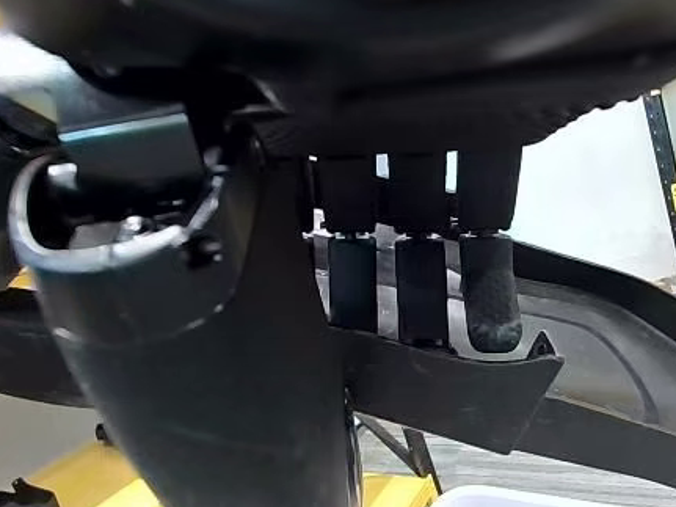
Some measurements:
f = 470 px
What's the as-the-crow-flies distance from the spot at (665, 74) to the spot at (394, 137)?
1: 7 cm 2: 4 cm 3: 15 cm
2
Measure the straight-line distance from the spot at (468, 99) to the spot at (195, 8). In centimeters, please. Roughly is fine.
3 cm
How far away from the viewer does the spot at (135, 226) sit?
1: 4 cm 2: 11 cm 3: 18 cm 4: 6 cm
4
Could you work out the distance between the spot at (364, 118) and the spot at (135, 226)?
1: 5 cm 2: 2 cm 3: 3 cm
3
